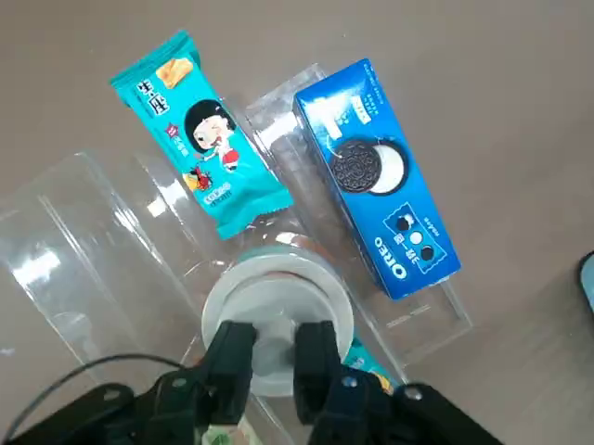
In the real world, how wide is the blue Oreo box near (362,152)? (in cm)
The breadth of the blue Oreo box near (362,152) is about 6 centimeters.
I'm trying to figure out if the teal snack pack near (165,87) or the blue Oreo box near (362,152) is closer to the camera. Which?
Between the blue Oreo box near (362,152) and the teal snack pack near (165,87), the nearer to the camera turns out to be the teal snack pack.
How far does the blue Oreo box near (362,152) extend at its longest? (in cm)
Based on the photo, the length of the blue Oreo box near (362,152) is estimated at 17 centimeters.
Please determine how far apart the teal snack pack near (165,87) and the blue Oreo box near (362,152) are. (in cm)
The 3D distance between the teal snack pack near (165,87) and the blue Oreo box near (362,152) comes to 14 centimeters.
